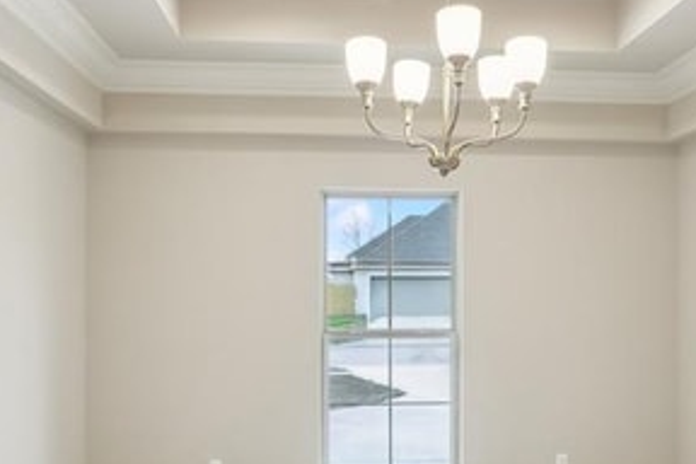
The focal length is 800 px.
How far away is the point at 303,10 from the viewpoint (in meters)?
4.23

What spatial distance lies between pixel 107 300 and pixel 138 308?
19 cm

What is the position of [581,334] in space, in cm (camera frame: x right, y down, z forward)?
(148, 65, 495)

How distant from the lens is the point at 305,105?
4.79 m

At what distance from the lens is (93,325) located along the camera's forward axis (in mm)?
4840

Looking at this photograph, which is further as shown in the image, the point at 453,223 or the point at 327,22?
the point at 453,223

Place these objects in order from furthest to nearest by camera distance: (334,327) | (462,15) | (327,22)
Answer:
(334,327) → (327,22) → (462,15)

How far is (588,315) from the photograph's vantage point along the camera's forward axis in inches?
195

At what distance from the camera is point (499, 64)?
2.88 metres

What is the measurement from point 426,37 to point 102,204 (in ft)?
7.03

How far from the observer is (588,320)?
16.2ft

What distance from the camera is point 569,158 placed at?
4.98 m

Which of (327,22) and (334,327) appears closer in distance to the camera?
(327,22)

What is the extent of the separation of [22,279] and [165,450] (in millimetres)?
1489

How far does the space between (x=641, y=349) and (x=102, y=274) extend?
335 cm

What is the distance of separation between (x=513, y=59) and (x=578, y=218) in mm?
2420

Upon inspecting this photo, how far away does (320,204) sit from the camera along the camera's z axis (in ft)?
16.2

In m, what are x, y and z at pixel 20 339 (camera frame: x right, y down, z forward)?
(-1.51, 0.51, 3.83)

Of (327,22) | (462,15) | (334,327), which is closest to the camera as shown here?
(462,15)

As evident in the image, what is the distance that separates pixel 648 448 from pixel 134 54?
12.7ft

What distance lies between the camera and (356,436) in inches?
197

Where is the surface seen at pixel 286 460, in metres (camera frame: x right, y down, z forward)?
(-0.37, 1.39, 4.83)
